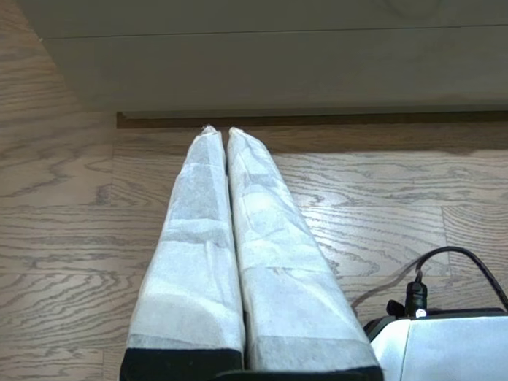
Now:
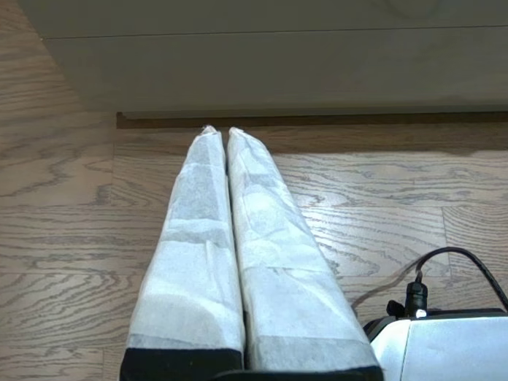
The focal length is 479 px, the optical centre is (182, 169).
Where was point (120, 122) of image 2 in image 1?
[119, 122]
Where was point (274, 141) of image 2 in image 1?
[274, 141]
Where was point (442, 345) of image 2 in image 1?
[442, 345]
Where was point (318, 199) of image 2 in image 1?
[318, 199]
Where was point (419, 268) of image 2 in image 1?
[419, 267]
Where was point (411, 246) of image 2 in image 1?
[411, 245]
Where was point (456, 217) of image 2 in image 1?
[456, 217]
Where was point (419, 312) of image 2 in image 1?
[419, 311]
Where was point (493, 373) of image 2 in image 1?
[492, 372]
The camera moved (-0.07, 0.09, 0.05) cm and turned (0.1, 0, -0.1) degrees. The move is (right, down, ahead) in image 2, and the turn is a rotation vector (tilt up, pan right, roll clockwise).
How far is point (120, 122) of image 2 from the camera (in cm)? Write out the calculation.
Same point in image 1: (119, 122)
Lens distortion: small
Without the rotation = (119, 122) rotated by (-0.1, 0, 0.1) degrees = (119, 123)
Shift in x = 119 - 120 = -1 px, too small to triangulate
Depth ≈ 96.5 cm
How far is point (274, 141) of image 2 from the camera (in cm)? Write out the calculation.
Same point in image 1: (274, 141)
Lens distortion: small
Without the rotation = (274, 141) rotated by (-0.1, 0, 0.1) degrees = (274, 142)
Shift in y = 142 - 141 = 1 px, too small to triangulate
Depth ≈ 93.2 cm
